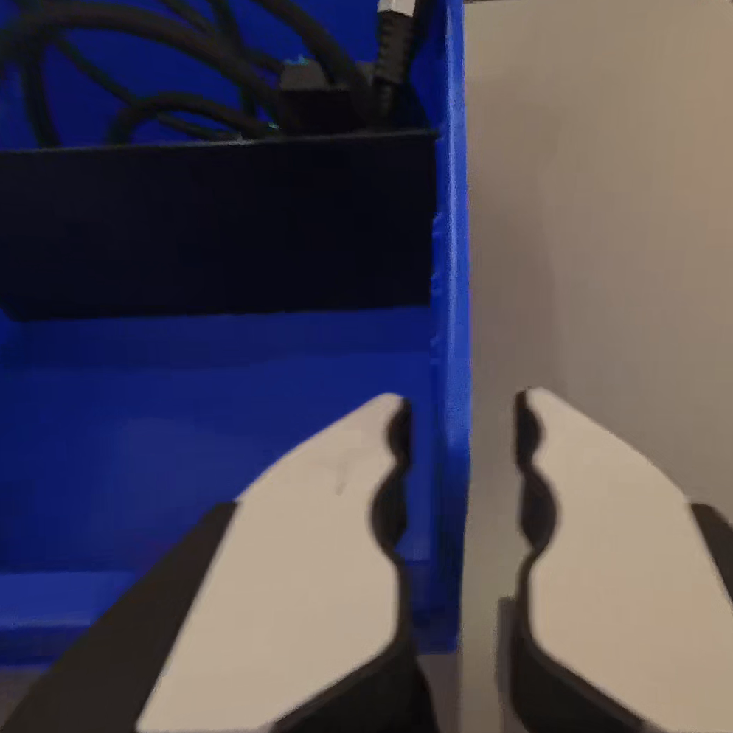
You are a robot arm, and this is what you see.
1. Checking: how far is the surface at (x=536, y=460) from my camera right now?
98 millimetres
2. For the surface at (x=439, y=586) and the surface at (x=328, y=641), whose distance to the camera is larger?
the surface at (x=439, y=586)
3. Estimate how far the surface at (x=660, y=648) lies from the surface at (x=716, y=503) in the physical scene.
144 millimetres
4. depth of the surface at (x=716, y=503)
179 millimetres
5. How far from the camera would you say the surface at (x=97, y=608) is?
138 millimetres
